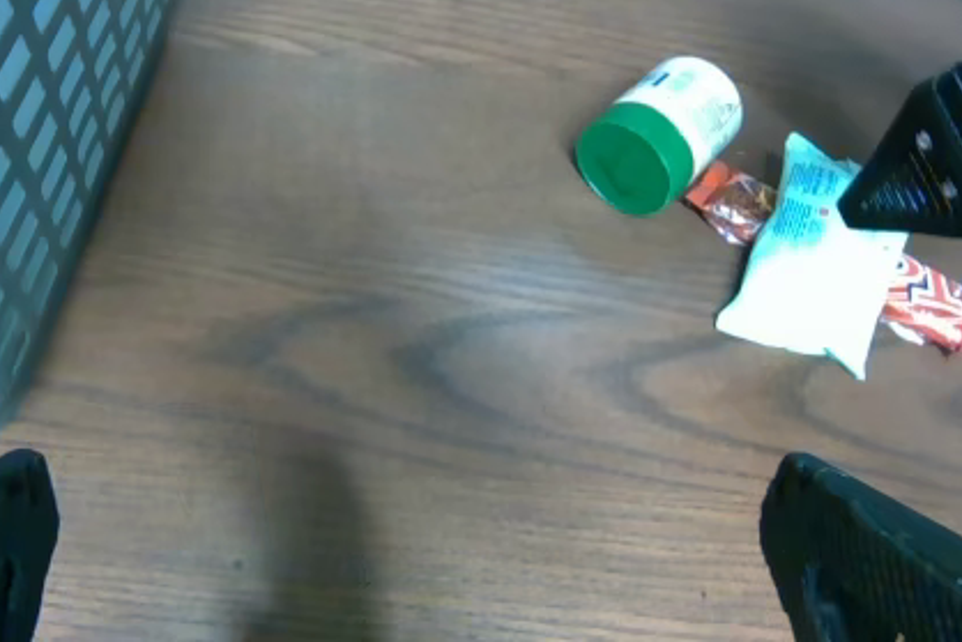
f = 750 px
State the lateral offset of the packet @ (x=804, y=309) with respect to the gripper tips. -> 22.9 centimeters right
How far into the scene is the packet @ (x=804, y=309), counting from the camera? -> 42.3 centimeters
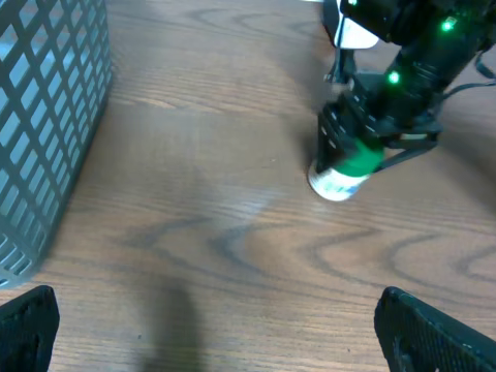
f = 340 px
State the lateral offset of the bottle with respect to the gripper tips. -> 14.9 centimeters right
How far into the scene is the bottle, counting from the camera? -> 40.6 centimeters
